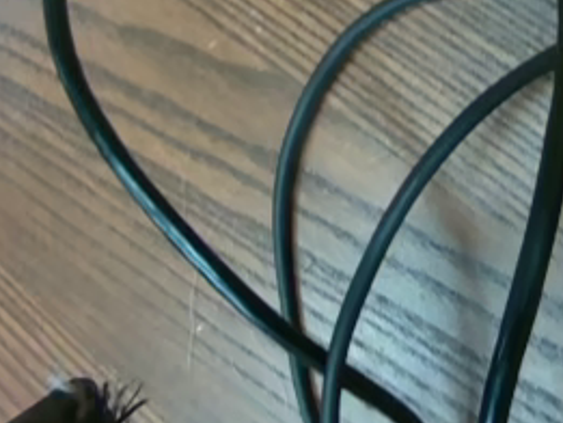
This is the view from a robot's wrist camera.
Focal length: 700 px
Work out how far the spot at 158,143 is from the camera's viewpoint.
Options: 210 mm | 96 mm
210 mm
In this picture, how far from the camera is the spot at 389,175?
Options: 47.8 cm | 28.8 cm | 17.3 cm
17.3 cm
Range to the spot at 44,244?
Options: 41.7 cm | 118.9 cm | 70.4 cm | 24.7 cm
24.7 cm
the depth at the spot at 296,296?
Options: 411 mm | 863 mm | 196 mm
196 mm
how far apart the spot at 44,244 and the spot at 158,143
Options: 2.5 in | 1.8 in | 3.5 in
2.5 in
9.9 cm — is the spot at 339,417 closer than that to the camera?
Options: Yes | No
No
